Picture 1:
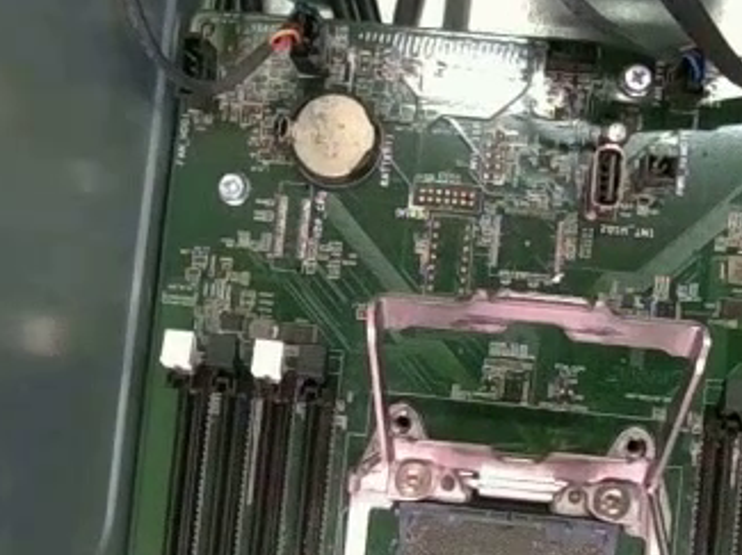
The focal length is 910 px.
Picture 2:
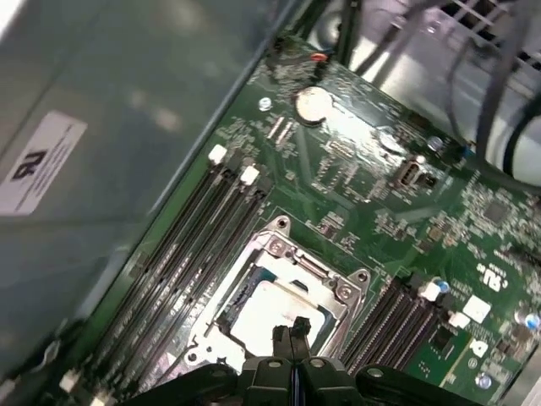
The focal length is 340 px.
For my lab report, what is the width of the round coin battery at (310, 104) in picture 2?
about 2.2 centimetres
